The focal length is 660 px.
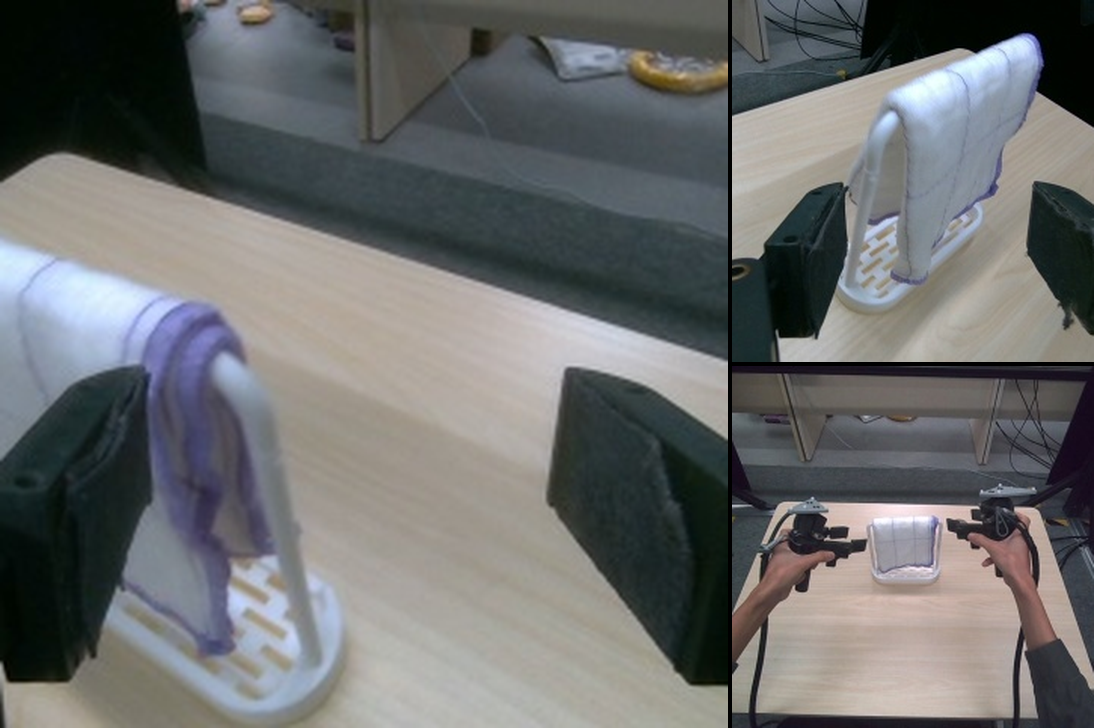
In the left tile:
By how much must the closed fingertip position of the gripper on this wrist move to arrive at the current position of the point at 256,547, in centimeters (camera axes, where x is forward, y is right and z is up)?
(8.5, -2.9, -4.9)

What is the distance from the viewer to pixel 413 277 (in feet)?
1.470

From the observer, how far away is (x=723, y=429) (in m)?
0.359

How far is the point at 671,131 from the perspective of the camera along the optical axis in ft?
5.715

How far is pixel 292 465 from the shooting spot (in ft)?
1.143

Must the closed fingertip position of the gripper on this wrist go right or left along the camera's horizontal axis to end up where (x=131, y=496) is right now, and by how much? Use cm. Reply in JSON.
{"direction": "left", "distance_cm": 2.7}

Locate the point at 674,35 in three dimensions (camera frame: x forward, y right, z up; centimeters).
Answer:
(130.1, 57.8, 61.8)

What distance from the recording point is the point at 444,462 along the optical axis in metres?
0.349

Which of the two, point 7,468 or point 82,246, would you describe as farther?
point 82,246

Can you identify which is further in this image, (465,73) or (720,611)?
(465,73)

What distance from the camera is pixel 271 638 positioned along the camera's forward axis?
276mm

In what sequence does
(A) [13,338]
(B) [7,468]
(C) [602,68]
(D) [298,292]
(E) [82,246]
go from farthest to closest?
(C) [602,68] > (E) [82,246] > (D) [298,292] > (A) [13,338] > (B) [7,468]

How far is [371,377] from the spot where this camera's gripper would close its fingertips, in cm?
27.6

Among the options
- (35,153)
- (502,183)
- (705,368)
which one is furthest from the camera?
(502,183)

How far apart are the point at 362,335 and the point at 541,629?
0.195m

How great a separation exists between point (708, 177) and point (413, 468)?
1.544m

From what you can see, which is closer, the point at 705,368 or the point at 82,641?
the point at 82,641

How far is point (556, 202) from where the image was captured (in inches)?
61.31

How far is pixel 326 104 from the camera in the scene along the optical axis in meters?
1.904

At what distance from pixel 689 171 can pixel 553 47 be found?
0.656 metres

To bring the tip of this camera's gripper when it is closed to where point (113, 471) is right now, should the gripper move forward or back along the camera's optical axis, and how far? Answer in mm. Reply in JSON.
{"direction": "back", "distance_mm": 36}

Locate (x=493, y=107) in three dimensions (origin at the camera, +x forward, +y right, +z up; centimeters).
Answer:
(185.9, 34.9, 70.5)

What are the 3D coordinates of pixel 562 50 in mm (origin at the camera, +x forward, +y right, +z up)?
(1988, 572, 916)

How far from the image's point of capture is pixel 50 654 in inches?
2.60

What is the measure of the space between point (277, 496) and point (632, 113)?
6.278 feet

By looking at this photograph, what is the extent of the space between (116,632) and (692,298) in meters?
1.304

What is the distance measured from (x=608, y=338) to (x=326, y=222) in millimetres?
1206
